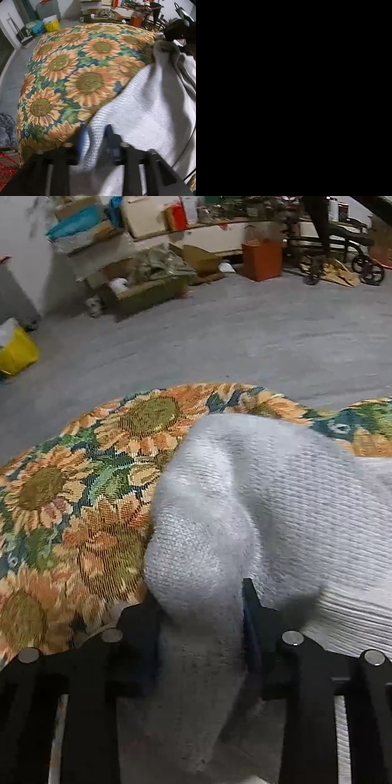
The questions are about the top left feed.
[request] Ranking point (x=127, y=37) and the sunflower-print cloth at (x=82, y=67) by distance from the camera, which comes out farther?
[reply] point (x=127, y=37)
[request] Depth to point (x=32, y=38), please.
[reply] approximately 131.0 cm
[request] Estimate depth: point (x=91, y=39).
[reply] approximately 21.0 cm
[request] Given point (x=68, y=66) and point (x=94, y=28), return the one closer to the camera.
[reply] point (x=68, y=66)
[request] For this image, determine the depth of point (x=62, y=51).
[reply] approximately 19.5 cm
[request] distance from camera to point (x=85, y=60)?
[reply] approximately 18.0 cm
